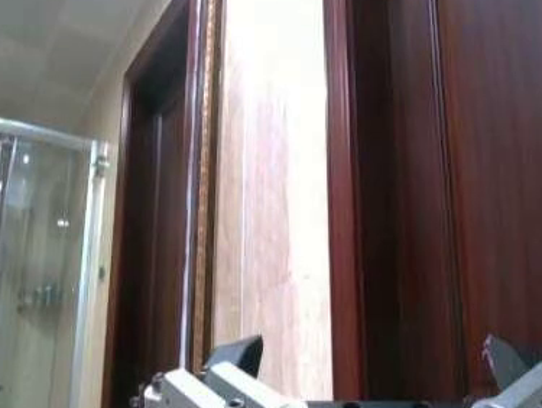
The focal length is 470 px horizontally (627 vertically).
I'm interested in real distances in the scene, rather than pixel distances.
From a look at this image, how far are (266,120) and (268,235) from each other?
0.683 feet

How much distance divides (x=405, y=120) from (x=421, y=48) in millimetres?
109

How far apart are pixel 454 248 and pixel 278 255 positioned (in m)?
0.405

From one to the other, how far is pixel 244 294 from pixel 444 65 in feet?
1.935

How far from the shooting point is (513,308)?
25.64 inches

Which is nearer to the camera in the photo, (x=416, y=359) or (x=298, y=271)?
(x=416, y=359)

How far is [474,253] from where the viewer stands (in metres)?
0.719

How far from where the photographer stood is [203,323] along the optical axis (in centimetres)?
106.8

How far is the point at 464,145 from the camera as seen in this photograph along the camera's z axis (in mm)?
759

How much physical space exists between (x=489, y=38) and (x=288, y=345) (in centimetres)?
58.0

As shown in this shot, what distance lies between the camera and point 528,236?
0.645 meters

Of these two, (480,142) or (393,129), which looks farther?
(393,129)

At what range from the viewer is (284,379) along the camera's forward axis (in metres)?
0.965

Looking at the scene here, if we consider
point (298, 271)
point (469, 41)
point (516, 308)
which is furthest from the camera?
point (298, 271)

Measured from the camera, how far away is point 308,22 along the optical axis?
1.037m

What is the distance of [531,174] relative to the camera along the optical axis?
25.64 inches

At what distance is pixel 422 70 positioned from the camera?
0.858 m

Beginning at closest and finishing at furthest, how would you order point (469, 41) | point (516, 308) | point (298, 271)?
point (516, 308) → point (469, 41) → point (298, 271)

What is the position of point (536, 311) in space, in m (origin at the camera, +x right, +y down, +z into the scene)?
(0.380, 0.116, 0.622)

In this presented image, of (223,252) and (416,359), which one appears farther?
(223,252)

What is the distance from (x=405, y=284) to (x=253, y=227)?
41.3cm

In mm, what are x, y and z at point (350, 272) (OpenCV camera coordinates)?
(140, 89, 808)

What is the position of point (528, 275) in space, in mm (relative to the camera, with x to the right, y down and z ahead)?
(377, 79, 639)
